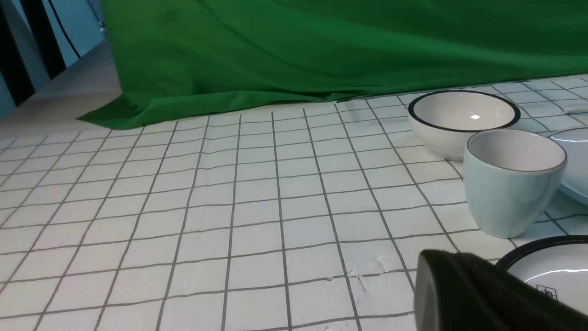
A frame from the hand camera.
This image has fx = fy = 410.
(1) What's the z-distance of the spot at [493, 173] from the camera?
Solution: Approximately 12.4 in.
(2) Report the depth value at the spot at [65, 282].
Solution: Approximately 13.8 in.
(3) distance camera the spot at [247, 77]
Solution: Approximately 24.8 in.
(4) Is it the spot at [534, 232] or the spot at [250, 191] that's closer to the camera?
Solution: The spot at [534, 232].
